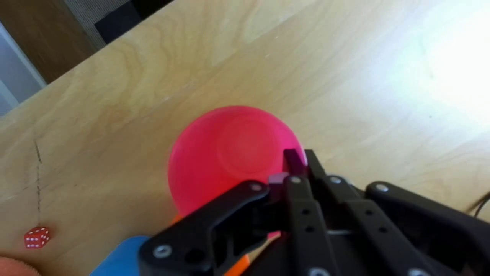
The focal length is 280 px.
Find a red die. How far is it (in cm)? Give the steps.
Position in the image: (36, 238)
Opposite edges: (37, 227), (37, 248)
Apparent span = 248 − 227 = 21 px
Actual span ≈ 2.1 cm
Depth = focal length × actual span / apparent span = 280 × 2.1 / 21 = 28.0 cm
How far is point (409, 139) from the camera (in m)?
0.289
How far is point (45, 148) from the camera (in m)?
0.272
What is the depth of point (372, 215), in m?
0.096
